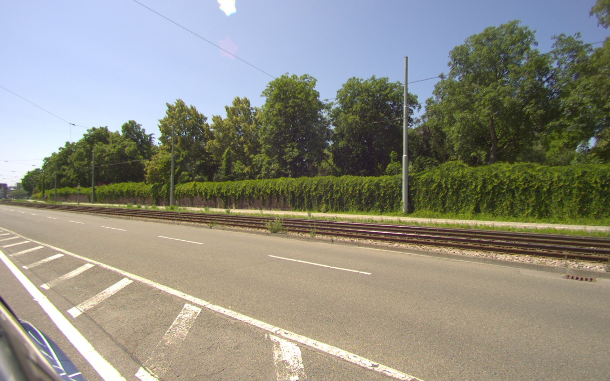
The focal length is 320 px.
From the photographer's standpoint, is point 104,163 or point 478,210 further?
point 104,163

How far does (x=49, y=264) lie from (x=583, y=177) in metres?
21.2

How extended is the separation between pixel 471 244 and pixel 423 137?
111 ft

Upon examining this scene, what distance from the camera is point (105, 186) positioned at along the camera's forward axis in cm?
6074

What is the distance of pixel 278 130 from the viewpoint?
32.5 metres

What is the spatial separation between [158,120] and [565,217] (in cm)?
4806

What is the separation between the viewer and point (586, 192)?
50.6 ft

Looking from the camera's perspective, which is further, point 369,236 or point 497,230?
point 497,230

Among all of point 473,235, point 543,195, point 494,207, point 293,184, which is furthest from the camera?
point 293,184

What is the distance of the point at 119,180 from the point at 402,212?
6273 cm

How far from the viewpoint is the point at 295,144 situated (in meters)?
31.7

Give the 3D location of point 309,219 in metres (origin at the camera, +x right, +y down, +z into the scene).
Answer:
(0.61, 1.88, 20.22)

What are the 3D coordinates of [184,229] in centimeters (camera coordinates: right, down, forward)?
(-547, 184, 1503)

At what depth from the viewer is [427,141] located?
4101cm

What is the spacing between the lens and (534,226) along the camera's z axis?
1454 cm

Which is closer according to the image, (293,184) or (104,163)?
(293,184)

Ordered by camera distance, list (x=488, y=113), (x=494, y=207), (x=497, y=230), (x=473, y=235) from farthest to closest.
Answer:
(x=488, y=113), (x=494, y=207), (x=497, y=230), (x=473, y=235)

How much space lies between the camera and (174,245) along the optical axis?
962 cm

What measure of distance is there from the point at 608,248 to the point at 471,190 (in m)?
9.40

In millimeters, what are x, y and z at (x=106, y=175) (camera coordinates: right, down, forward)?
(-37526, -2565, 61396)

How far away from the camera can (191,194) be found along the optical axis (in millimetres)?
39000

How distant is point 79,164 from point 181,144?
3826cm

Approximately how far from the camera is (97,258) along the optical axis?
746cm
